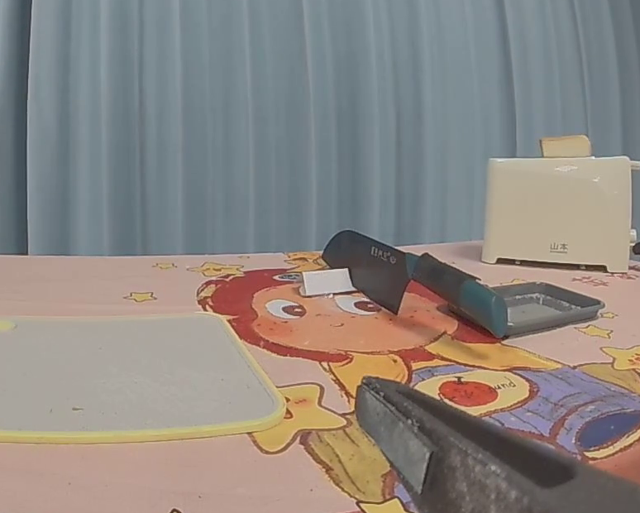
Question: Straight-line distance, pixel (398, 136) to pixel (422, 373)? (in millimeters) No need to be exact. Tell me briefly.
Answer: About 1155 mm apart.

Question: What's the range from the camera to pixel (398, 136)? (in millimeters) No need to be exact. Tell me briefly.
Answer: Depth: 1392 mm.

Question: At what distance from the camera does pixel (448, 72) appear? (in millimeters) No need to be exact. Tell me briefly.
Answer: The depth is 1407 mm.

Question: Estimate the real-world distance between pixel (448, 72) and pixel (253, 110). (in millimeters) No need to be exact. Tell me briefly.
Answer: My estimate is 688 mm.

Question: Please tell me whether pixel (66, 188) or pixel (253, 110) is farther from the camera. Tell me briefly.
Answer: Pixel (253, 110) is the more distant one.

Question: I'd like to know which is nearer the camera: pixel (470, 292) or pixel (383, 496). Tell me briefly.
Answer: Pixel (383, 496) sits closer.

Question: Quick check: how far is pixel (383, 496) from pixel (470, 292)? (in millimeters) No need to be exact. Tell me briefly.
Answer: 210 mm

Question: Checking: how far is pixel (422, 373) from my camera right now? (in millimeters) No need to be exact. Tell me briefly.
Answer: That's 343 mm.

